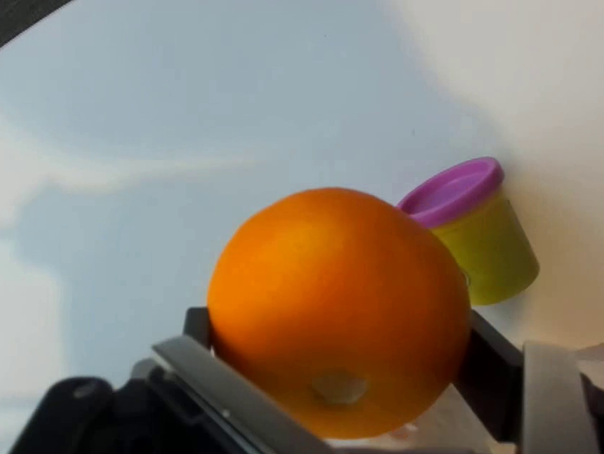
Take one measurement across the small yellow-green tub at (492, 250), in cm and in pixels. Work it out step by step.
True size ≈ 6.7 cm
Edge pixels: (439, 173), (527, 287)
Size in the image = √((527 - 439)² + (287 - 173)²) = 144 px
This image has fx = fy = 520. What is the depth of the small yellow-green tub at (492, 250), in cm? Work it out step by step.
Distance from the camera = focal length × true size / size in the image = 520 × 6.7 / 144 = 24.2 cm
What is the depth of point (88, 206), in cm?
27.4
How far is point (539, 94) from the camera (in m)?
0.27
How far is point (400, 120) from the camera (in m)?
0.27
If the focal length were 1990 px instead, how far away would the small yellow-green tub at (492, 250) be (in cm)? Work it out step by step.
Distance from the camera = focal length × true size / size in the image = 1990 × 6.7 / 144 = 92.6 cm
